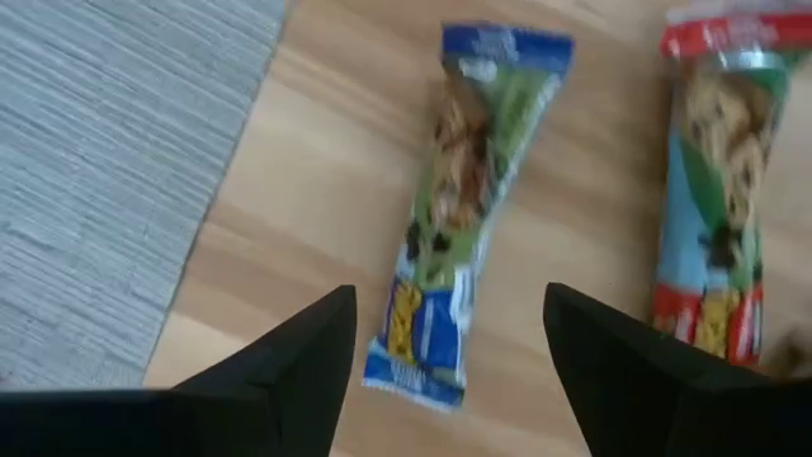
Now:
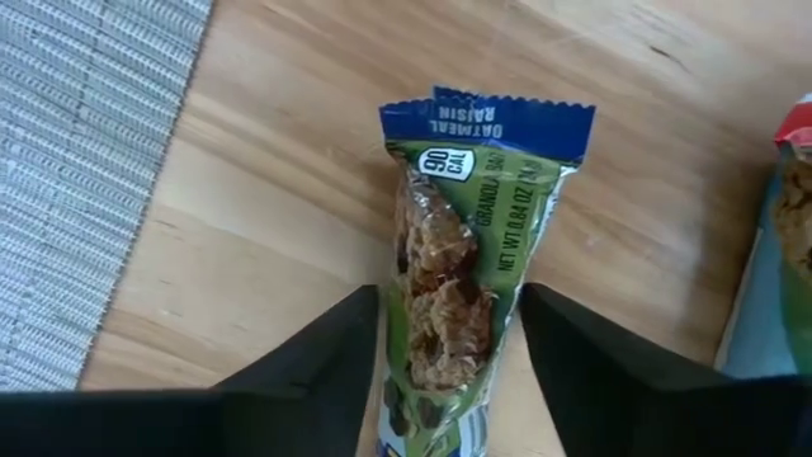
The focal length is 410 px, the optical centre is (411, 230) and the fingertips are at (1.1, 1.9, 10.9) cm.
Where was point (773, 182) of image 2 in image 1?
[675, 89]
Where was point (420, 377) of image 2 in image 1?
[436, 212]
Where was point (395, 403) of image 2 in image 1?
[413, 238]
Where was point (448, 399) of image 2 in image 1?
[454, 234]
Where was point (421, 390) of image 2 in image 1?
[435, 223]
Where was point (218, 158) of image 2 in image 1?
[298, 92]
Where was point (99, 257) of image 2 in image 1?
[209, 160]
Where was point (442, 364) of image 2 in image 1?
[454, 205]
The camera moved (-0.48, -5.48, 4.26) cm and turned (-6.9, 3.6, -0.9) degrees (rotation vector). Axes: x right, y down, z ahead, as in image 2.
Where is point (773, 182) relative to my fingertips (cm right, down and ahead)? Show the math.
In image 1: (675, 89)
Lens distortion: small
Corrected for the turn = (675, 89) rotated by (6.9, -3.6, 0.9) degrees = (654, 42)
Parallax in y = 42 - 182 = -140 px
Pixels from centre = 42 - 230 = -188 px
Depth = (focal length * move down - pixels from centre * move ahead) / parallax = (410 * (-5.48) - (-188) * 4.26) / (-140) = (-2246.8 - (-800.88)) / (-140) = -1445.92 / (-140) = 10.3 cm
Right of the camera = (x - centre x) * depth / focal length = (773 - 411) * 10.3 / 410 = 9.1 cm
Down from the camera = (y - centre y) * depth / focal length = (182 - 230) * 10.3 / 410 = -1.2 cm
From the fingertips = (right, down, depth) - fingertips = (9.1, -1.2, 10.3) - (1.1, 1.9, 10.9) = (8.0, -3.1, -0.6) cm
Would closing now pinch that exact spot? no
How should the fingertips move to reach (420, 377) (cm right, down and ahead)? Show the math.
In image 1: (436, 212)
Lens distortion: small
Corrected for the turn = (436, 212) rotated by (6.9, -3.6, 0.9) degrees = (411, 162)
Parallax in y = 162 - 377 = -215 px
Pixels from centre = 162 - 230 = -68 px
Depth = (focal length * move down - pixels from centre * move ahead) / parallax = (410 * (-5.48) - (-68) * 4.26) / (-215) = (-2246.8 - (-289.68)) / (-215) = -1957.12 / (-215) = 9.1 cm
Right of the camera = (x - centre x) * depth / focal length = (420 - 411) * 9.1 / 410 = 0.2 cm
Down from the camera = (y - centre y) * depth / focal length = (377 - 230) * 9.1 / 410 = 3.3 cm
From the fingertips = (right, down, depth) - fingertips = (0.2, 3.3, 9.1) - (1.1, 1.9, 10.9) = (-0.9, 1.4, -1.8) cm
Would closing now pinch that exact spot? yes
